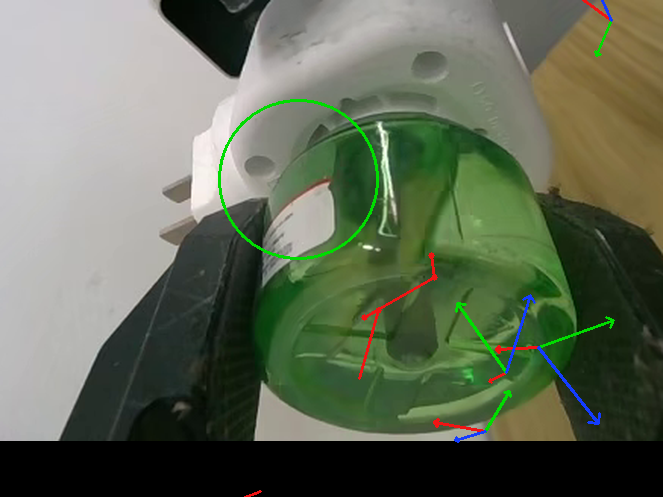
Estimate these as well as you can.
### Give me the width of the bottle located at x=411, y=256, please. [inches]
From the image, the width of the bottle located at x=411, y=256 is estimated at 1.5 inches.

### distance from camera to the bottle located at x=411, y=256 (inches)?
The bottle located at x=411, y=256 is at a depth of 2.7 inches.

